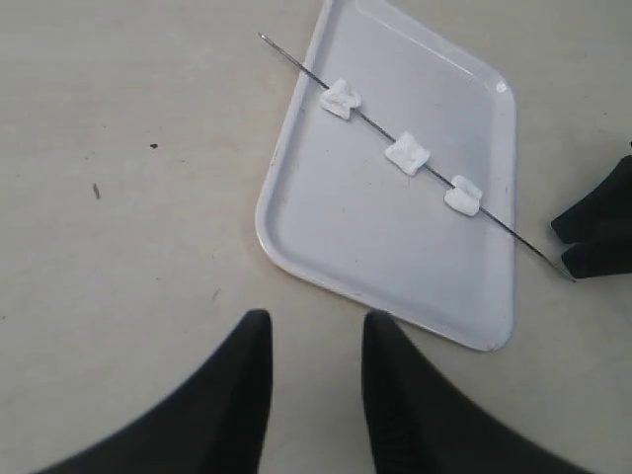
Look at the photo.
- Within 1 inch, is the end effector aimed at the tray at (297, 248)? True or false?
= false
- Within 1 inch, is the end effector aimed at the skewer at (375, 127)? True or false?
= false
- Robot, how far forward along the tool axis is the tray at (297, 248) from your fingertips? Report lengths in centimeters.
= 17
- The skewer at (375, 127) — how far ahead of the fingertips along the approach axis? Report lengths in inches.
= 10
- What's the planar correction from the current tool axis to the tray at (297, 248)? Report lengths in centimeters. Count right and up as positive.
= -1, -5
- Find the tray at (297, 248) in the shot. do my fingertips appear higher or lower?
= lower
